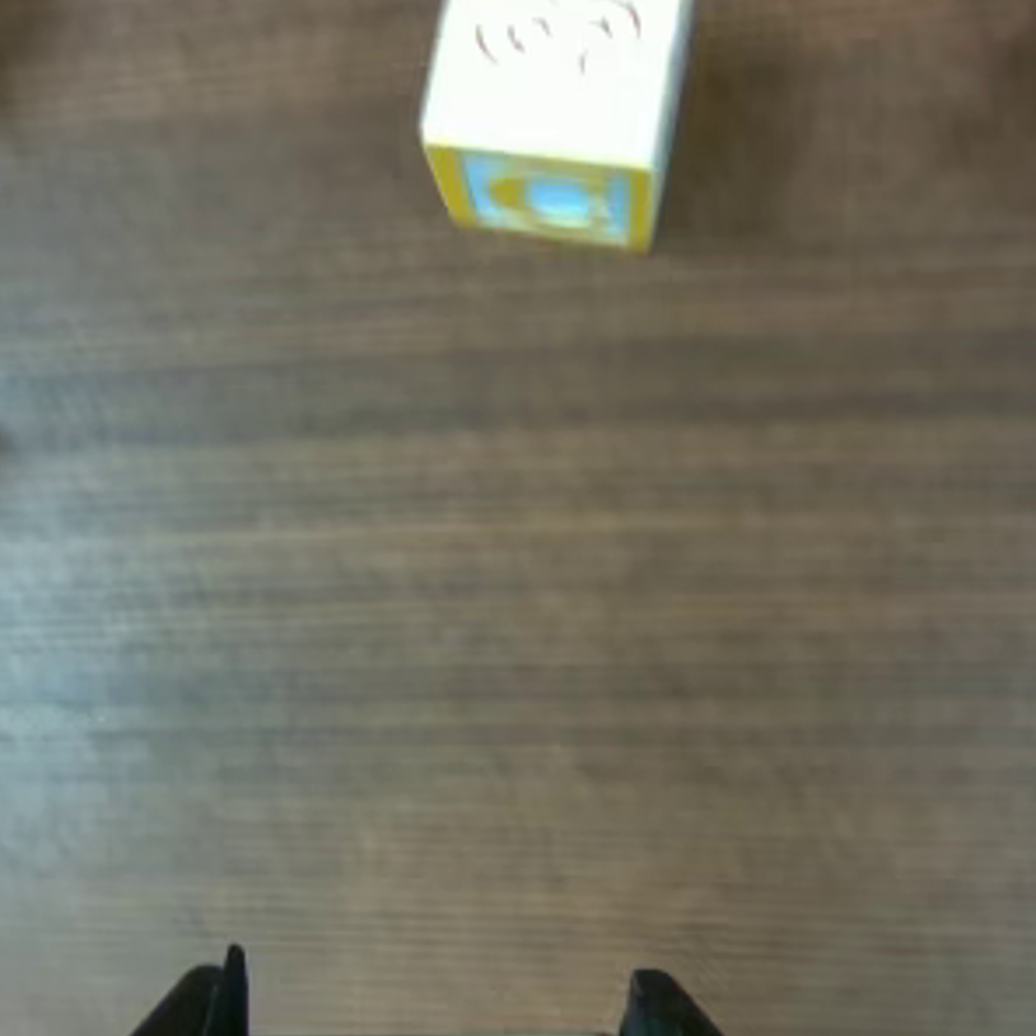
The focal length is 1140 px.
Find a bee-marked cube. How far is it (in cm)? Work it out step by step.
Location: (554, 92)
Opposite edges: (431, 82), (673, 119)
Apparent size = √((673 − 431)² + (119 − 82)²) = 245 px
True size ≈ 3.1 cm
Distance = focal length × true size / apparent size = 1140 × 3.1 / 245 = 14.4 cm
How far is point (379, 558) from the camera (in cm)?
17.2
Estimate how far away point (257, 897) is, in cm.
17.2
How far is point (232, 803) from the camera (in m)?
0.174
